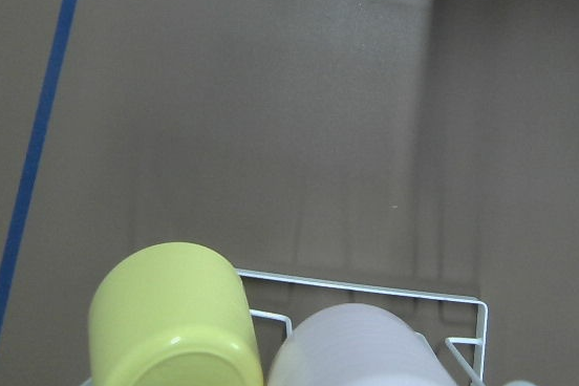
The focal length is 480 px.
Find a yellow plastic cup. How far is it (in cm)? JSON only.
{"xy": [173, 336], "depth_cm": 17.3}
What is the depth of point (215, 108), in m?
0.338
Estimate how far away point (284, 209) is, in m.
0.333
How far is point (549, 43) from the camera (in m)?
0.353
